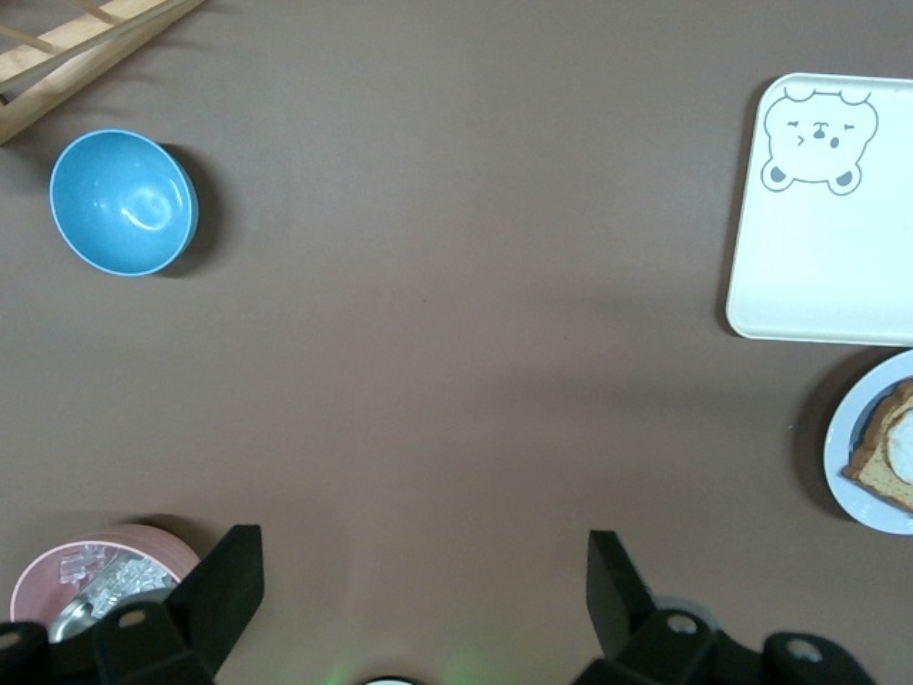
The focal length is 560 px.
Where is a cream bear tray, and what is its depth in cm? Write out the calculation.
Position in the image: (822, 264)
Opposite edges: (819, 340), (832, 76)
Apparent span = sqrt((832 - 819)^2 + (340 - 76)^2) = 264 px
Actual span ≈ 26.9 cm
Depth = focal length * actual span / apparent span = 560 * 26.9 / 264 = 57.1 cm
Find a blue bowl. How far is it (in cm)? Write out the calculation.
Position in the image: (124, 207)
Opposite edges: (74, 250), (169, 155)
Apparent span = sqrt((169 - 74)^2 + (250 - 155)^2) = 134 px
Actual span ≈ 13.4 cm
Depth = focal length * actual span / apparent span = 560 * 13.4 / 134 = 56.0 cm
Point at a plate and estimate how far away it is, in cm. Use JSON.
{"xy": [870, 510], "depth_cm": 61.5}
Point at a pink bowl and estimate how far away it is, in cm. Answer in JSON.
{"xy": [39, 595], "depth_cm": 60.5}
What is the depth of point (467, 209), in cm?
57.2
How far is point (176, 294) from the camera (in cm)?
58.8
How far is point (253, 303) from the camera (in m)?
0.591
